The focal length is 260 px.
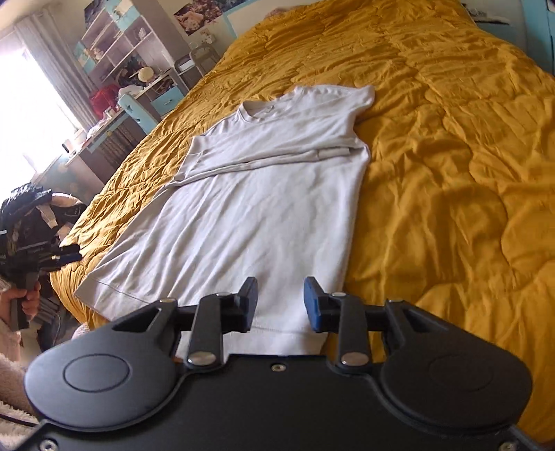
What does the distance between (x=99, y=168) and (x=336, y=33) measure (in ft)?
7.483

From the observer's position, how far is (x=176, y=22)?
1678 mm

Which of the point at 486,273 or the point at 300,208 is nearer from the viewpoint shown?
the point at 486,273

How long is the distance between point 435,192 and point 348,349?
0.229 metres

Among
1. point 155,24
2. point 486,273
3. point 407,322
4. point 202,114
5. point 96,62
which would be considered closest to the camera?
point 407,322

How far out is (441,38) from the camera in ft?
1.824

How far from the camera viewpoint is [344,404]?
42mm

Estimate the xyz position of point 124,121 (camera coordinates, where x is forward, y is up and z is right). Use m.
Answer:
(2.473, 1.192, -1.821)

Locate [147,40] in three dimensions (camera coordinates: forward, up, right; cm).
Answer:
(170.9, 169.3, -122.2)

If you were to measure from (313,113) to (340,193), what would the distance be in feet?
0.910

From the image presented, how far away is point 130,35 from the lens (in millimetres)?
1612

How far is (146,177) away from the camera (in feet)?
2.327

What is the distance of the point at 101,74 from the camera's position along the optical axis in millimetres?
2055

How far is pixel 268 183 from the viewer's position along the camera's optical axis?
1.272ft

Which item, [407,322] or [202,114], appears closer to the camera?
[407,322]

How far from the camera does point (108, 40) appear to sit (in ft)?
5.388

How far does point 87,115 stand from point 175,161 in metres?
2.469

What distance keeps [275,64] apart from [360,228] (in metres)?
1.112

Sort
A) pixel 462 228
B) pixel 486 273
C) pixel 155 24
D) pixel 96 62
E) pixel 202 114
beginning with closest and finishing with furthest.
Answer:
pixel 486 273 → pixel 462 228 → pixel 202 114 → pixel 155 24 → pixel 96 62

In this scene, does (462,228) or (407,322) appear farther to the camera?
(462,228)

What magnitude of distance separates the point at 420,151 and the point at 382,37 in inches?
33.37

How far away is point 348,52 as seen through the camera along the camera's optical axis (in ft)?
2.600

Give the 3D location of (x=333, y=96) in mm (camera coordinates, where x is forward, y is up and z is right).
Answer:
(512, 277, 119)
